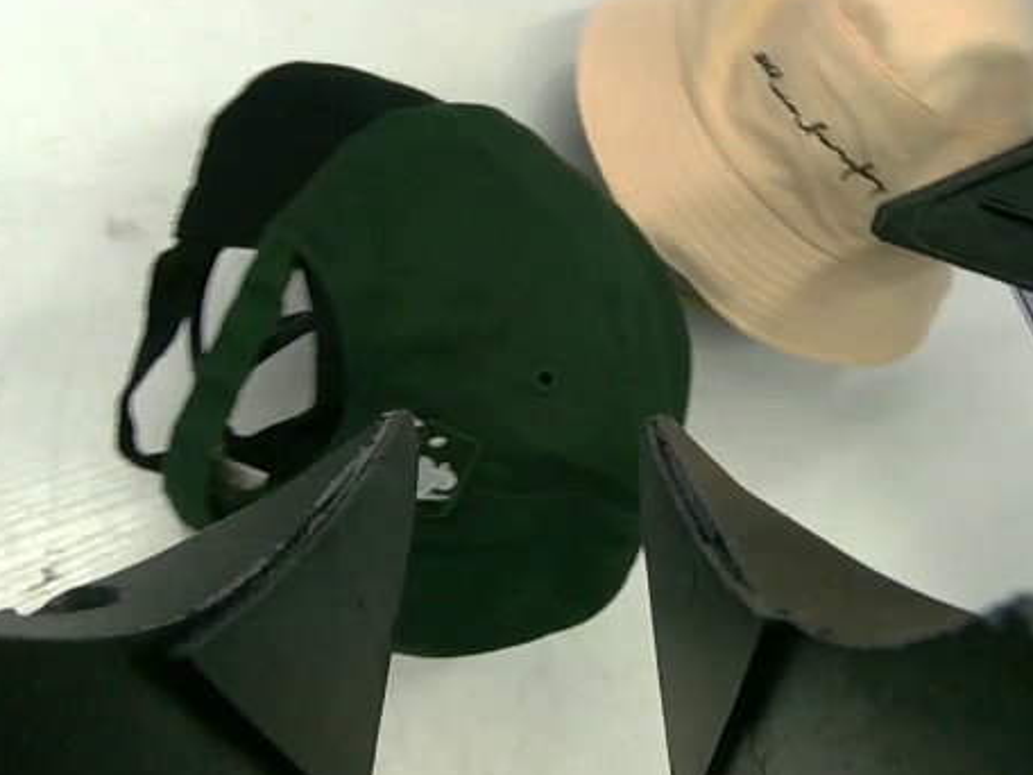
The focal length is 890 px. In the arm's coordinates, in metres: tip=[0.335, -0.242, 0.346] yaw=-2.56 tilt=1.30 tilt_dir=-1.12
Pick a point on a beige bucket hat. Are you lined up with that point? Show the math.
Beige bucket hat: pixel (764, 96)
Spot straight below the gripper: (269, 590)
Error right in the picture: about 0.182 m
Error up in the picture: about 0.229 m
Picture right, in the arm's axes = (cos(yaw), sin(yaw)) = (cos(-2.56), sin(-2.56)) = (-0.836, -0.549)
Picture up, in the arm's axes = (-sin(yaw), cos(yaw)) = (0.549, -0.836)
Move = error right * picture right + error up * picture up = 0.182 * (-0.836, -0.549) + 0.229 * (0.549, -0.836) = (-0.026, -0.291) m
Goal = tip + move = (0.335, -0.242) + (-0.026, -0.291) = (0.309, -0.533) m
Distance to move = sqrt((-0.026)^2 + (-0.291)^2) = 0.292 m
Lined up (within 0.02 m)? 0.292 >= 0.02, so no
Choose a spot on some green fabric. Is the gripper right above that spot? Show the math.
Green fabric: pixel (508, 311)
Spot straight below the gripper: (269, 590)
Error right in the picture: about 0.026 m
Error up in the picture: about 0.057 m
Picture right, in the arm's axes = (cos(yaw), sin(yaw)) = (cos(-2.56), sin(-2.56)) = (-0.836, -0.549)
Picture up, in the arm's axes = (-sin(yaw), cos(yaw)) = (0.549, -0.836)
Move = error right * picture right + error up * picture up = 0.026 * (-0.836, -0.549) + 0.057 * (0.549, -0.836) = (0.010, -0.062) m
Goal = tip + move = (0.335, -0.242) + (0.010, -0.062) = (0.345, -0.304) m
Distance to move = sqrt(0.010^2 + (-0.062)^2) = 0.063 m
Lined up (within 0.02 m)? 0.063 >= 0.02, so no
